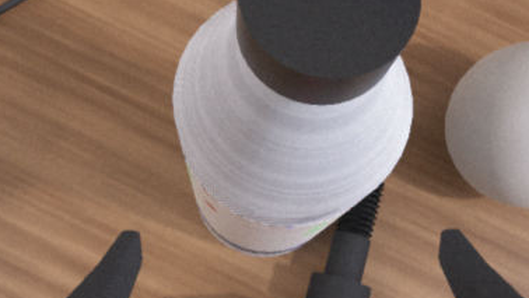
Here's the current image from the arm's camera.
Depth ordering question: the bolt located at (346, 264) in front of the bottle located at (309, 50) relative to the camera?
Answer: No
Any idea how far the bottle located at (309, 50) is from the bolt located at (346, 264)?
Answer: 6.2 inches
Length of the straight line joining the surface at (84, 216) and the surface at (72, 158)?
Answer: Best guess: 1.0 inches.
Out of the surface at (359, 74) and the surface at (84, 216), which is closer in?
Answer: Pretty sure it's the surface at (359, 74).
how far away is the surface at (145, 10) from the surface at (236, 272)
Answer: I get 4.9 inches.
